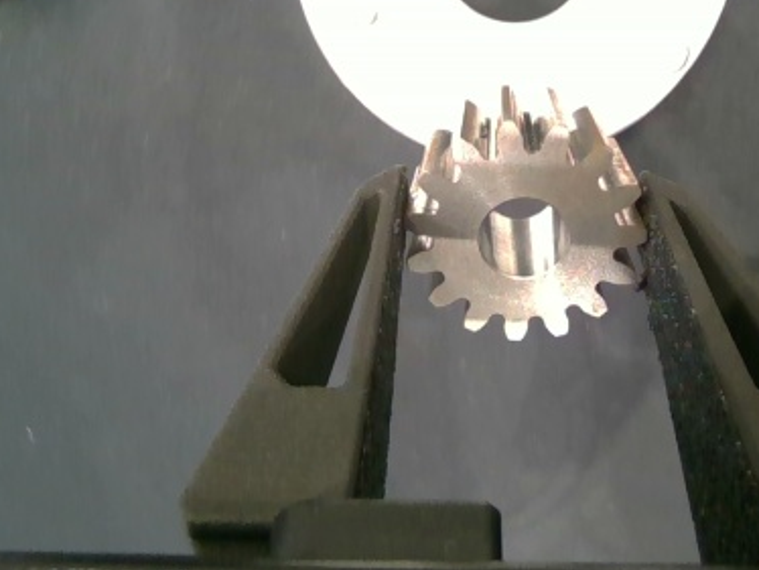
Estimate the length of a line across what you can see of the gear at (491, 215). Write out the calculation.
Real span ≈ 3.9 cm
Edge pixels: (410, 215), (636, 215)
Span in pixels = 636 − 410 = 226 px
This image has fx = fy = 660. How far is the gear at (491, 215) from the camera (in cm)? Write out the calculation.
Distance = focal length × real span ÷ span in pixels = 660 × 3.9 ÷ 226 = 11.4 cm
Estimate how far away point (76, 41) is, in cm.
22.1
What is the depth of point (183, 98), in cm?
22.5
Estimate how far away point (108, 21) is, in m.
0.219
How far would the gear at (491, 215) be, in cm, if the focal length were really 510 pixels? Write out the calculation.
Distance = focal length × real span ÷ span in pixels = 510 × 3.9 ÷ 226 = 8.8 cm
